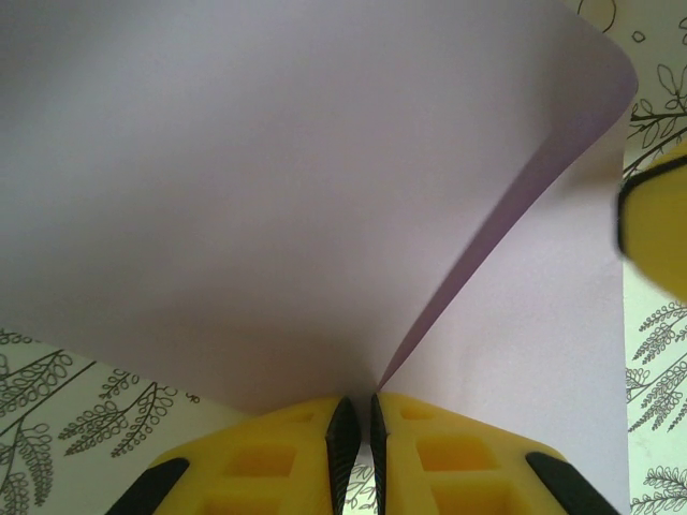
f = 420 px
Camera distance of point <22, 462>? No need to be exact. Spell it out.
Seventy-eight millimetres

What's the distance between point <31, 420> and point <382, 204>? No need to be exact. Spell it out.
Seventy-seven millimetres

What's the 3D distance point <22, 462> to point <526, 214>? No need to be exact. Spell it out.
One hundred twelve millimetres

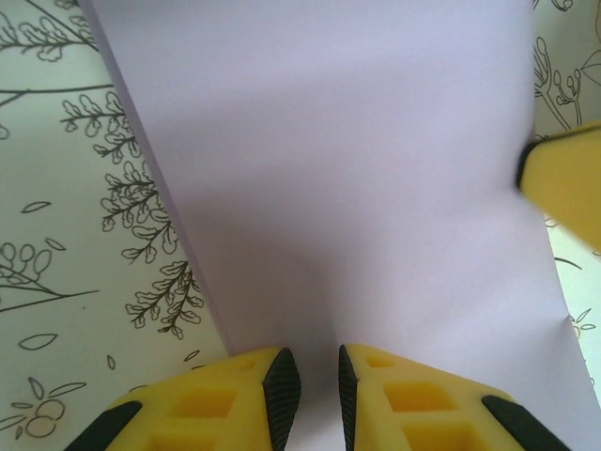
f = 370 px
Camera distance of point <532, 204>? No need to be exact. Spell it out.
One hundred seven millimetres

What's the distance between point <532, 204> and point <222, 167>? No need to be exact. Spell it out.
Ninety millimetres

What's the 3D distance point <367, 436> to point <454, 178>? No need to be exact. Spell it out.
Sixty-seven millimetres

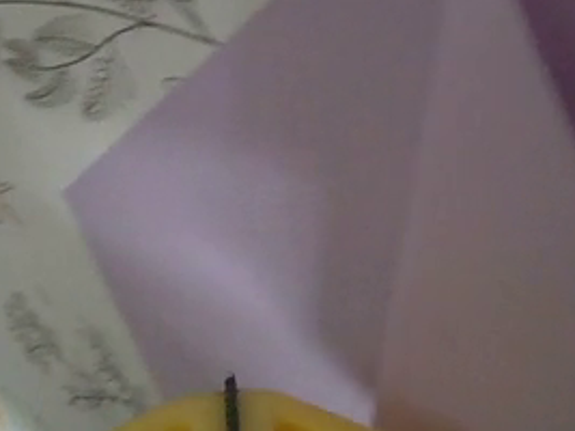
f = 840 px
Camera distance of point <246, 14>? No need to be exact. Spell it out.
Ninety-six millimetres

What's the distance between point <291, 7> and point <526, 384>? No need to be exact. Spell it out.
Forty-six millimetres

What's the 3D distance point <246, 14> to point <330, 186>? No need to be exact. Spell it out.
Twenty-two millimetres

